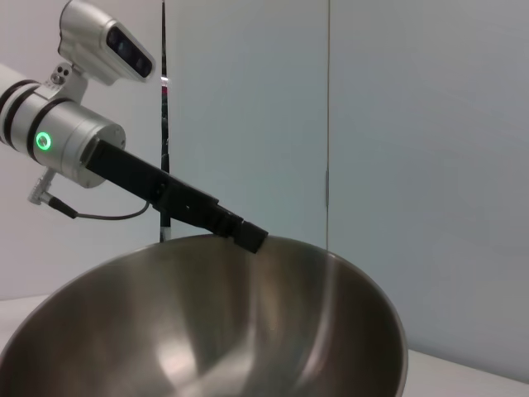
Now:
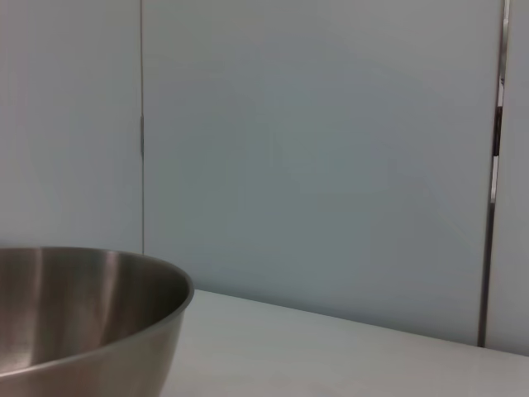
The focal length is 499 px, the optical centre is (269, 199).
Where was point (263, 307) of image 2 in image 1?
[454, 368]
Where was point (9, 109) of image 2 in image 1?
[213, 167]
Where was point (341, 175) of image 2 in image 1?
out of view
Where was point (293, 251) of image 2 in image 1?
[488, 311]
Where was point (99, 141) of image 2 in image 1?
[288, 194]
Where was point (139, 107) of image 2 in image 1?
[325, 163]
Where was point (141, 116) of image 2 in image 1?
[327, 171]
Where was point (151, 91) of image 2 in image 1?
[337, 148]
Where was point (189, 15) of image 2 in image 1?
[375, 76]
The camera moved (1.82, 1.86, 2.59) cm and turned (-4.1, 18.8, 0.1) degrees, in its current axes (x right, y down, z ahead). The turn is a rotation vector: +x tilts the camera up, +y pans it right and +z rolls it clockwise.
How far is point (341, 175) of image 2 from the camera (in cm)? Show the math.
Same point in image 1: out of view, so can't triangulate
Estimated depth ≈ 50.4 cm
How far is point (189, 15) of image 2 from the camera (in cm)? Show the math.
Same point in image 1: (375, 76)
Lens distortion: small
With the camera's turn undone = (375, 76) rotated by (4.1, -18.8, -0.1) degrees = (210, 39)
Disparity in y = 39 − 15 = 24 px
Pixels from centre = 39 − 199 = -160 px
Depth = (focal length × move down − pixels from centre × move ahead) / disparity = (499 × 1.86 − (-160) × 2.59) / 24 = (928.14 − (-414.4)) / 24 = 1342.54 / 24 = 55.9 cm
